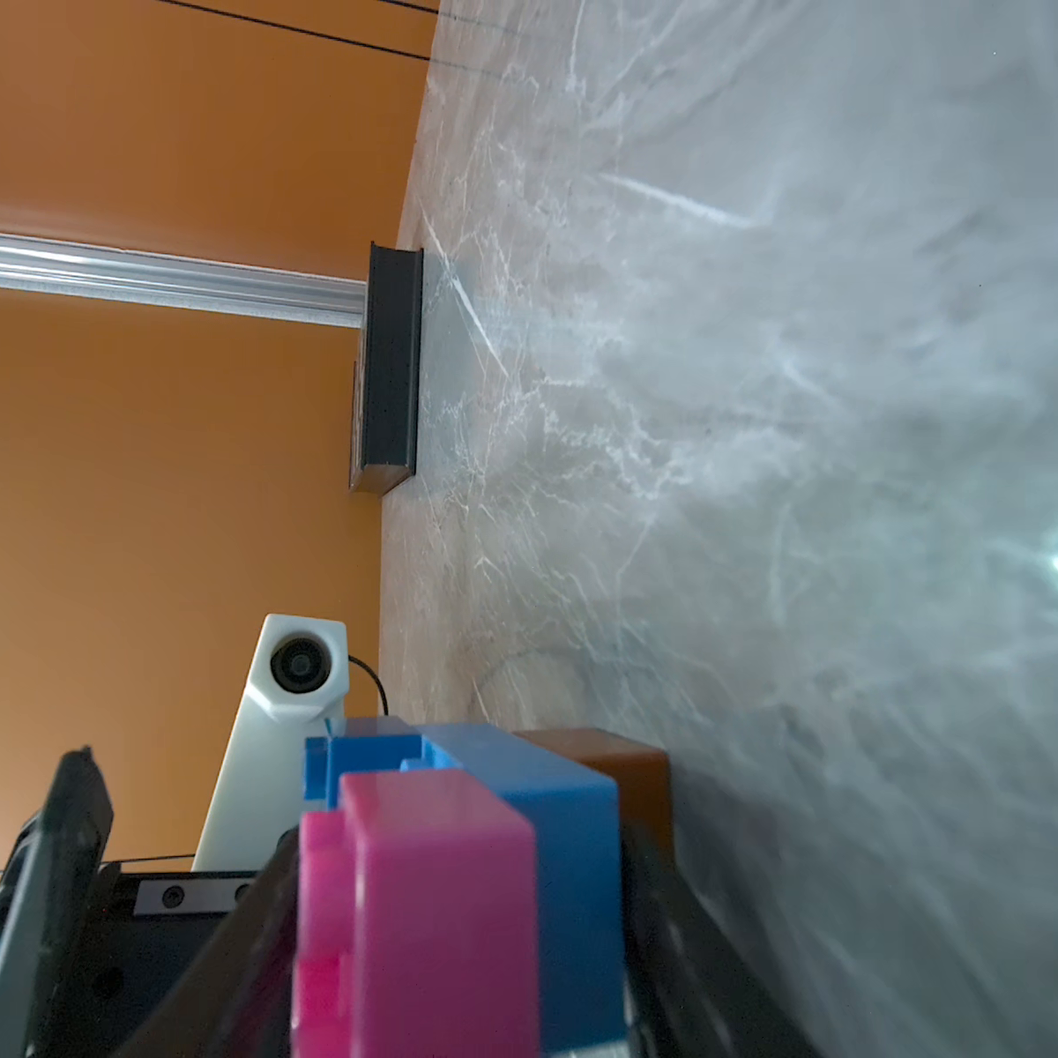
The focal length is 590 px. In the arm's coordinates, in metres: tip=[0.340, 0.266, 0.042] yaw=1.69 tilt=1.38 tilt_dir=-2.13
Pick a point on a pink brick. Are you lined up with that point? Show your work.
Pink brick: at (415, 916)
Where the gripper would land if it went straight down: (674, 840)
Error right in the image ≈ 0.032 m, ignoring height (the point only appears left of the landing spot because of the viewpoint)
Error up in the image ≈ 0.004 m
Image right, in the arm's axes = (cos(yaw), sin(yaw)) = (cos(1.69), sin(1.69)) = (-0.119, 0.993)
Image up, in the arm's axes = (-sin(yaw), cos(yaw)) = (-0.993, -0.119)
Move = error right × image right + error up × image up = 0.032 × (-0.119, 0.993) + 0.004 × (-0.993, -0.119) = (-0.008, 0.031) m
New position = tip + move = (0.340, 0.266) + (-0.008, 0.031) = (0.332, 0.297) m
Length of the move = √((-0.008)² + 0.031²) = 0.032 m
Lined up (within 0.02 m)? 0.032 ≥ 0.02, so no
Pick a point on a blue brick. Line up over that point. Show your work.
Blue brick: at (562, 795)
Where the gripper would land if it went straight down: (674, 840)
Error right in the image ≈ 0.016 m, ignoring height (the point only appears left of the landing spot because of the viewpoint)
Error up in the image ≈ 0.011 m
Image right, in the arm's axes = (cos(yaw), sin(yaw)) = (cos(1.69), sin(1.69)) = (-0.119, 0.993)
Image up, in the arm's axes = (-sin(yaw), cos(yaw)) = (-0.993, -0.119)
Move = error right × image right + error up × image up = 0.016 × (-0.119, 0.993) + 0.011 × (-0.993, -0.119) = (-0.013, 0.015) m
New position = tip + move = (0.340, 0.266) + (-0.013, 0.015) = (0.327, 0.281) m
Length of the move = √((-0.013)² + 0.015²) = 0.01985 m
Lined up to begin with (within 0.02 m)? 0.01985 < 0.02, so yes
